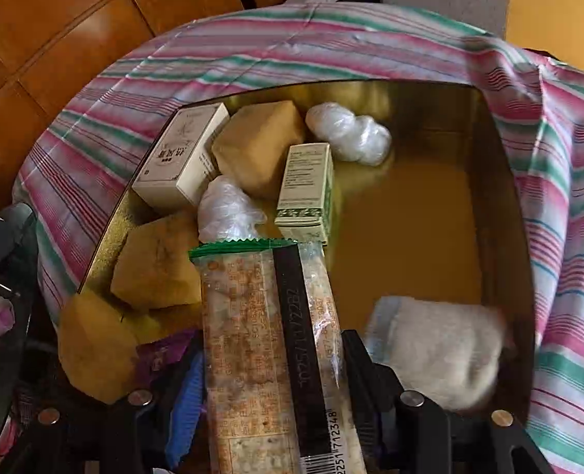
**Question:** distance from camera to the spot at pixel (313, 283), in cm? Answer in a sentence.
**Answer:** It's about 11.5 centimetres away.

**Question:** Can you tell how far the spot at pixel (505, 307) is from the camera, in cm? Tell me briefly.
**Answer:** About 14.7 centimetres.

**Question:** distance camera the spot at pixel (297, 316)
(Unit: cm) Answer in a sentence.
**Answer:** I'd estimate 10.7 centimetres.

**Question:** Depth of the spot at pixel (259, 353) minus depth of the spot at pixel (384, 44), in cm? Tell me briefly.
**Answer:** Around -23.7 centimetres, I think.

